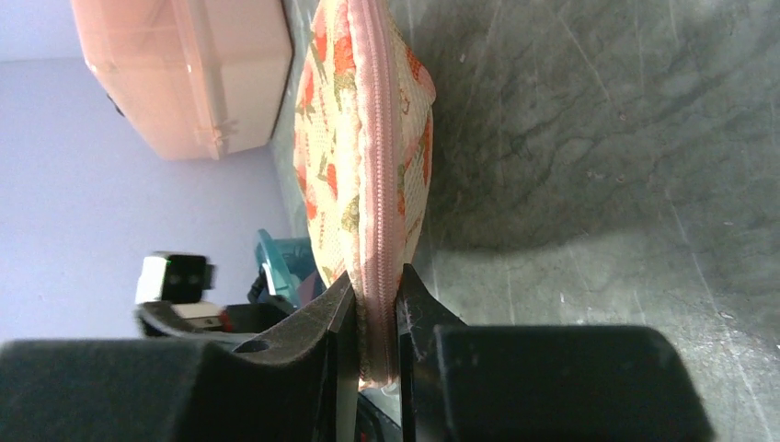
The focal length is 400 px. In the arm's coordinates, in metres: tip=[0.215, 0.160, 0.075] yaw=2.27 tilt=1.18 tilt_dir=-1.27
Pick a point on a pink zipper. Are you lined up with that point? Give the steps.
Pink zipper: at (377, 105)
Where the gripper would land, going straight down: (524, 232)
Error right in the picture ≈ 0.014 m (measured in the arm's xy plane; from this camera angle, the point appears left of the landing spot)
Error up in the picture ≈ 0.063 m
Picture right, in the arm's axes = (cos(yaw), sin(yaw)) = (cos(2.27), sin(2.27)) = (-0.644, 0.765)
Picture up, in the arm's axes = (-sin(yaw), cos(yaw)) = (-0.765, -0.644)
Move = error right × picture right + error up × picture up = 0.014 × (-0.644, 0.765) + 0.063 × (-0.765, -0.644) = (-0.057, -0.030) m
New position = tip + move = (0.215, 0.160) + (-0.057, -0.030) = (0.158, 0.130) m
Distance to move = √((-0.057)² + (-0.030)²) = 0.064 m
Lined up (within 0.02 m)? 0.064 ≥ 0.02, so no
